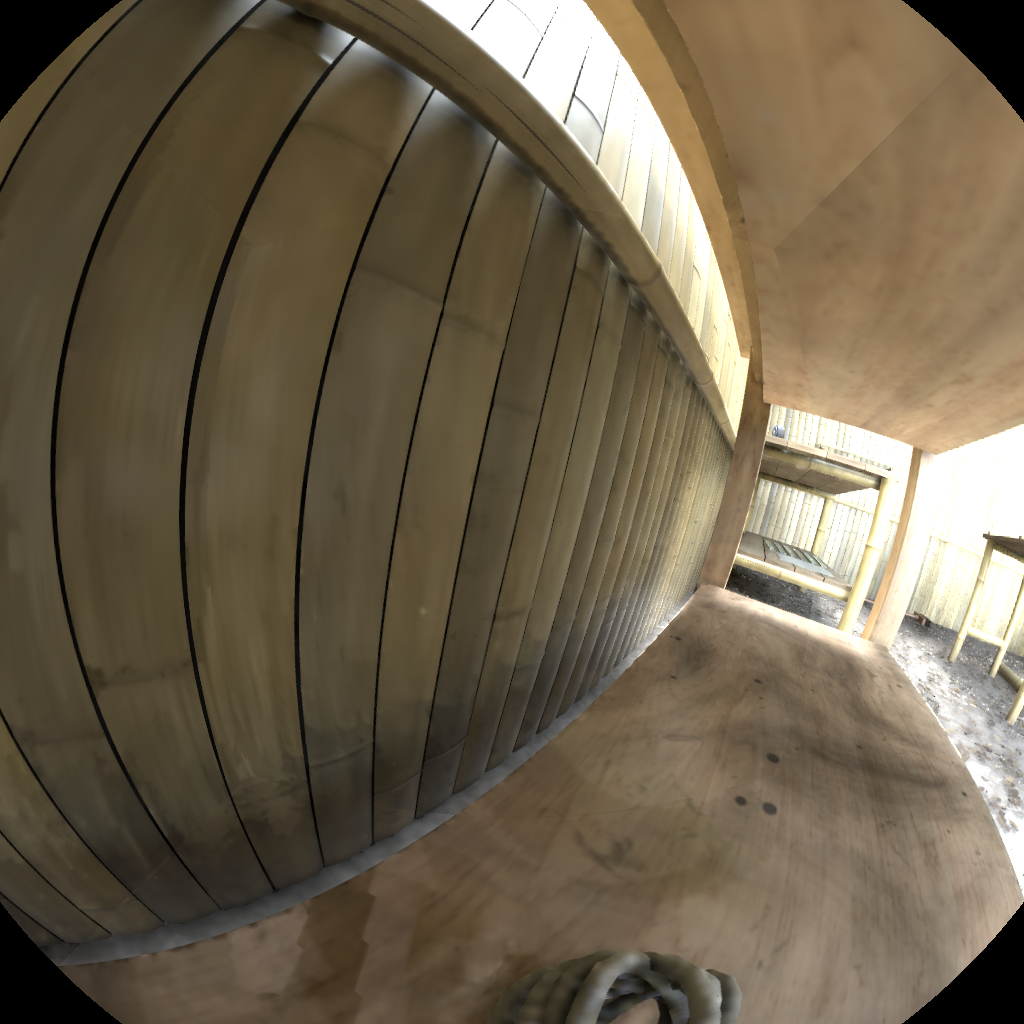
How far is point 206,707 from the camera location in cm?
15.4

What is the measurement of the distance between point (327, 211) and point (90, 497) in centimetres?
17.1

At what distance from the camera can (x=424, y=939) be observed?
9.1 centimetres

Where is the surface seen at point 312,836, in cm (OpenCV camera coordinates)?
(-18.3, 29.7, 23.3)

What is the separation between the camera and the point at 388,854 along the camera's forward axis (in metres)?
0.299

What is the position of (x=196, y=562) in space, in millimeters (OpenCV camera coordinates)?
(-152, 24, 142)

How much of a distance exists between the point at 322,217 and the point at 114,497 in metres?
0.161

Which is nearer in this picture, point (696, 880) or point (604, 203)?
point (696, 880)

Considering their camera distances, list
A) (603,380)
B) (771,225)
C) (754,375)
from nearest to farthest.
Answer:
(771,225)
(603,380)
(754,375)

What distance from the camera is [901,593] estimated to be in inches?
21.17

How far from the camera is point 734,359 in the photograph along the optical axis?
116.8 centimetres

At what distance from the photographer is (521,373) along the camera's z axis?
0.956 ft

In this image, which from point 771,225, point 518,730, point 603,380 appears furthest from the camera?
point 518,730

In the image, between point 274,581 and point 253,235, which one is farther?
point 274,581

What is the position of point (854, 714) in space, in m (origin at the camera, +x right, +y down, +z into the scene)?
(0.431, 0.255, 0.304)

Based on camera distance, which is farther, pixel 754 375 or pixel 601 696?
pixel 754 375

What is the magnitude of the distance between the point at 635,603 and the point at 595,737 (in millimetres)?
570

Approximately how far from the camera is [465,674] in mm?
348

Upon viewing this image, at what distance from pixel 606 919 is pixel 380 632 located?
234mm

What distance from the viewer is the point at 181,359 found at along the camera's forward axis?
0.373 feet

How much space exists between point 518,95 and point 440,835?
1.416 feet

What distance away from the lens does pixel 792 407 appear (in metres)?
0.689

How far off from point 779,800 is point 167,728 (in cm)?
41.7
